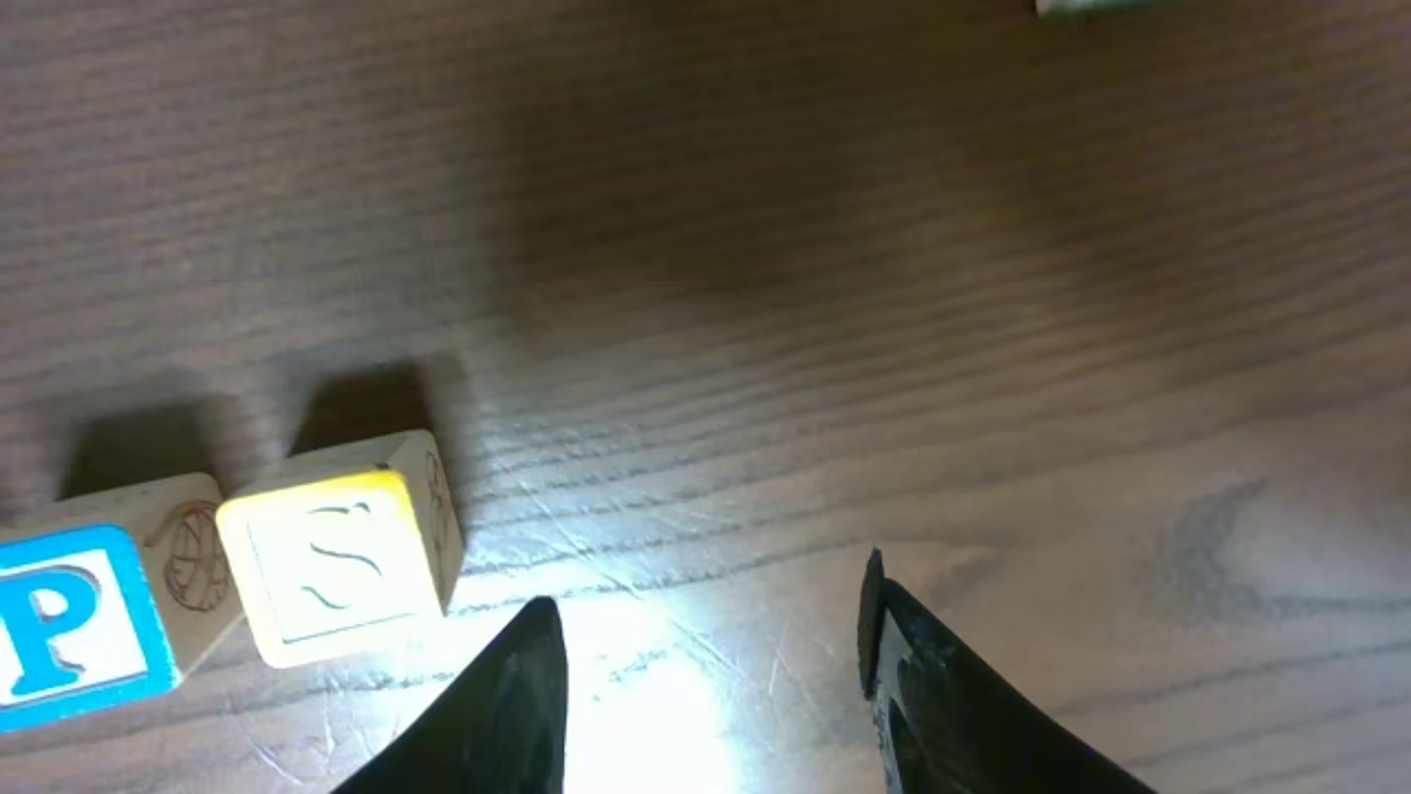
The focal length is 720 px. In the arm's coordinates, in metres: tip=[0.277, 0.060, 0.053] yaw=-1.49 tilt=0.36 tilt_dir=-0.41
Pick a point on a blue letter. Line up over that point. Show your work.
Blue letter: at (71, 581)
Spot straight below the gripper: (648, 521)
Error right in the image ≈ -0.094 m
Error up in the image ≈ 0.004 m
Image right, in the arm's axes = (cos(yaw), sin(yaw)) = (cos(-1.49), sin(-1.49)) = (0.081, -0.997)
Image up, in the arm's axes = (-sin(yaw), cos(yaw)) = (0.997, 0.081)
Move = error right × image right + error up × image up = -0.094 × (0.081, -0.997) + 0.004 × (0.997, 0.081) = (-0.004, 0.094) m
Target = tip + move = (0.277, 0.060) + (-0.004, 0.094) = (0.273, 0.154) m
Distance to move = √((-0.004)² + 0.094²) = 0.094 m
Lined up before the move (within 0.02 m)? 0.094 ≥ 0.02, so no
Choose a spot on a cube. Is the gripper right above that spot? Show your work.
Cube: at (340, 530)
Spot straight below the gripper: (648, 521)
Error right in the image ≈ -0.054 m
Error up in the image ≈ 0.010 m
Image right, in the arm's axes = (cos(yaw), sin(yaw)) = (cos(-1.49), sin(-1.49)) = (0.081, -0.997)
Image up, in the arm's axes = (-sin(yaw), cos(yaw)) = (0.997, 0.081)
Move = error right × image right + error up × image up = -0.054 × (0.081, -0.997) + 0.010 × (0.997, 0.081) = (0.006, 0.055) m
Target = tip + move = (0.277, 0.060) + (0.006, 0.055) = (0.283, 0.115) m
Distance to move = √(0.006² + 0.055²) = 0.055 m
Lined up (within 0.02 m)? 0.055 ≥ 0.02, so no
